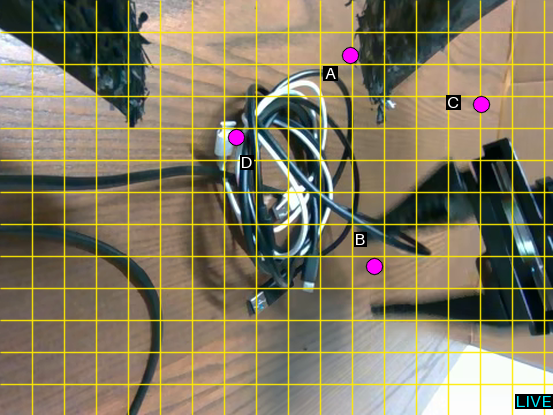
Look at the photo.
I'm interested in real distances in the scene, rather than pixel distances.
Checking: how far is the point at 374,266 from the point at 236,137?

25.6 centimeters

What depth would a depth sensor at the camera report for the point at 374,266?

41.4 centimeters

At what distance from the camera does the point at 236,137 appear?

22.1 centimeters

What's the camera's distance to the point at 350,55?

31.9 centimeters

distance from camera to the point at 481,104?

67.6 centimeters

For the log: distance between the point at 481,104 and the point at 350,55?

47.0 centimeters

